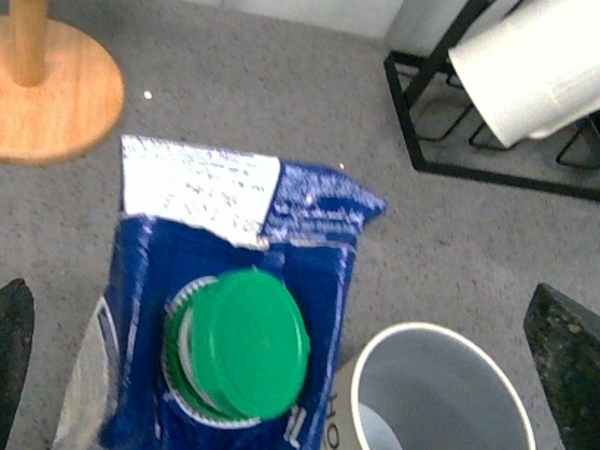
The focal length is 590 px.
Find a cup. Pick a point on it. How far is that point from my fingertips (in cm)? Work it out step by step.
Where the fingertips would meet: pixel (280, 303), depth ≈ 10.2 cm
Cup: pixel (560, 61), depth ≈ 37.3 cm
Ahead = object depth - fingertip depth = 37.3 - 10.2 = 27.1 cm
Right of the fingertips ≈ 20.7 cm
Down from the fingertips ≈ -10.5 cm
Total distance = sqrt(ahead^2 + right^2 + down^2) = sqrt(27.1^2 + 20.7^2 + (-10.5)^2) = 35.7 cm
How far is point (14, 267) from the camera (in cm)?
32.3
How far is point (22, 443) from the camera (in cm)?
27.3
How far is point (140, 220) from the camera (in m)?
0.124
